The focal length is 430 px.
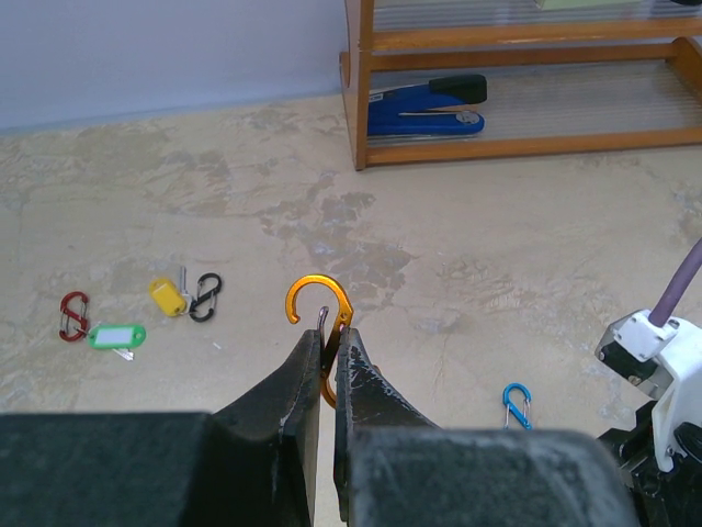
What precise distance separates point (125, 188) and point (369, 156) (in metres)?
0.276

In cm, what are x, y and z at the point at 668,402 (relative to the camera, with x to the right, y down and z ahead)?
(15.8, 6.8, 21.4)

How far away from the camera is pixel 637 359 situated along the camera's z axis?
22.3cm

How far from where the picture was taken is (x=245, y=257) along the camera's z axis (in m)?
0.432

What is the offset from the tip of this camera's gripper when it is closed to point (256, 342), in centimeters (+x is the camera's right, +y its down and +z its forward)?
(-8.3, 4.3, 23.8)

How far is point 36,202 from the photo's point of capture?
0.463 meters

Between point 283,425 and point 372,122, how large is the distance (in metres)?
0.483

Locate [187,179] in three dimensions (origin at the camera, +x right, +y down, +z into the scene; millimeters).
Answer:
(-193, -100, 485)

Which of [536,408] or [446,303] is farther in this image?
[446,303]

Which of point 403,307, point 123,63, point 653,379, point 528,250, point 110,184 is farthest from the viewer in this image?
point 123,63

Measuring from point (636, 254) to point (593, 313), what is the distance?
0.315 ft

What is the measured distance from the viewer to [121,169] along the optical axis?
491mm

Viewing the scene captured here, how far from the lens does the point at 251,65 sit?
55.4 cm

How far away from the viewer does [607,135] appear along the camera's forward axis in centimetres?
51.0

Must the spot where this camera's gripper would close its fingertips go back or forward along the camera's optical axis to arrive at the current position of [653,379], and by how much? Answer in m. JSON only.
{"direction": "forward", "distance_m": 0.072}

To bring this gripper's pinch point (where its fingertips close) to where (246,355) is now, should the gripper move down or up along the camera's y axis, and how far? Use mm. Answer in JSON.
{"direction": "down", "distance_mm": 53}

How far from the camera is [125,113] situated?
55.6cm

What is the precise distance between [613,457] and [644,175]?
0.406 metres

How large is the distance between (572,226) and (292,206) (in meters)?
0.306

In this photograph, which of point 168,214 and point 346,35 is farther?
point 346,35

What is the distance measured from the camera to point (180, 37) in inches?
19.85

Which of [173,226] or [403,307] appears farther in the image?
[173,226]

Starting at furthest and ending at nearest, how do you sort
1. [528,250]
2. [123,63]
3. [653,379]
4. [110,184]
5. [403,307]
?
[123,63], [110,184], [528,250], [403,307], [653,379]

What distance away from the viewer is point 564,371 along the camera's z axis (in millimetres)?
378

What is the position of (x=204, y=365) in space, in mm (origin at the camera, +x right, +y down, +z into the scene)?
(-134, 86, 374)

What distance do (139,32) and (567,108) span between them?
54.0 cm

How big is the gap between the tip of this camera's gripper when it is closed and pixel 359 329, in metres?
0.249
